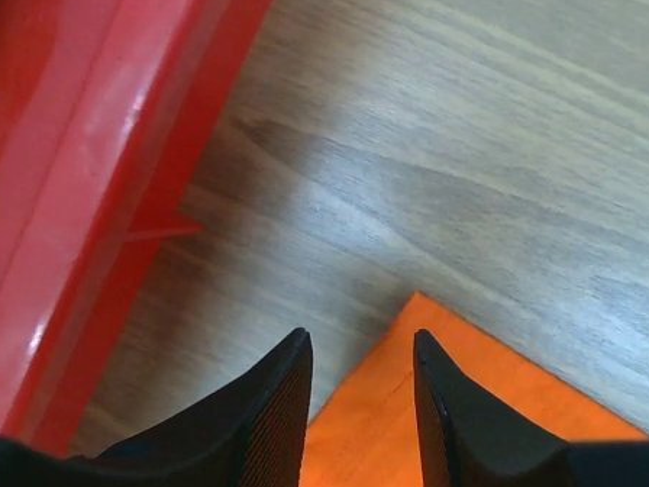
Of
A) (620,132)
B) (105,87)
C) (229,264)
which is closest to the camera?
(105,87)

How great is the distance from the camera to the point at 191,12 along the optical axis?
0.107 m

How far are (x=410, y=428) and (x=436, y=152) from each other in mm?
88

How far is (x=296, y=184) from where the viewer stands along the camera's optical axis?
0.600 feet

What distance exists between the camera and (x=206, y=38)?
0.375 ft

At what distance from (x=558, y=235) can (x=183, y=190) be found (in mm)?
117

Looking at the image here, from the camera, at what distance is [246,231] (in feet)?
0.612

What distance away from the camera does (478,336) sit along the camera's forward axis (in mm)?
173

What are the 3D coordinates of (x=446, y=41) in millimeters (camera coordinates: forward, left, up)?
(172, -37, 61)

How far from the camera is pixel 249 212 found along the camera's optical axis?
18.6 cm

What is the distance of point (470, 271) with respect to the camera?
174mm

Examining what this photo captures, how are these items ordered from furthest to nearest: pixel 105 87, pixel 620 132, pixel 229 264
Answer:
pixel 229 264 > pixel 620 132 > pixel 105 87

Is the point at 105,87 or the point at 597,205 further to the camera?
the point at 597,205

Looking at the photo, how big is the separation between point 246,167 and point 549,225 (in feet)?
0.317

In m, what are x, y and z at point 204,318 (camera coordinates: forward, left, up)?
(0.191, 0.039, -0.025)

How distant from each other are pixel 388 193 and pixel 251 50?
62mm

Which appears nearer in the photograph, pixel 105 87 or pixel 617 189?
pixel 105 87

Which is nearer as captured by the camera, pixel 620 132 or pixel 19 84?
pixel 620 132

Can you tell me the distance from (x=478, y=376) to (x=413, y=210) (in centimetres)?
5.6

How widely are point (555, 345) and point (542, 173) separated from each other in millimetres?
54

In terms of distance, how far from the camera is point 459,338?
0.174m

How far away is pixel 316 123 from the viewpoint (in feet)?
0.593

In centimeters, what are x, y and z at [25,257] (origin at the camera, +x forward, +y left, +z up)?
(11.3, 5.7, -0.3)
